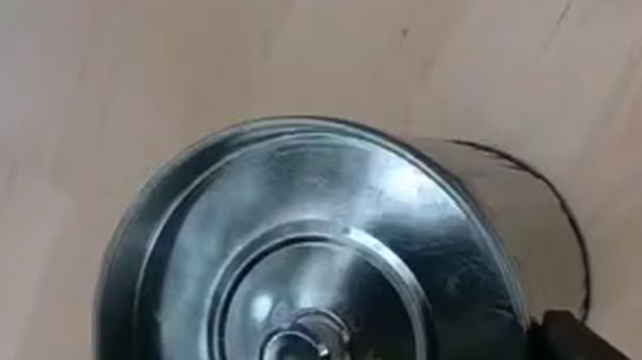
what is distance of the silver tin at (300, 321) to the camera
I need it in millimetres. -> It's about 112 mm away.
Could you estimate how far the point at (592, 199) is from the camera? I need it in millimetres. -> Roughly 173 mm.
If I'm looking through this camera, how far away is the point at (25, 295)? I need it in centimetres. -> It's roughly 25.6 cm from the lens.
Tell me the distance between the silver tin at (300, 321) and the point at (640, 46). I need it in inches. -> It comes to 4.5 in.
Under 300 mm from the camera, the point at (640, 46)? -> yep
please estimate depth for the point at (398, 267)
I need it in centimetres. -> Around 10.8 cm.
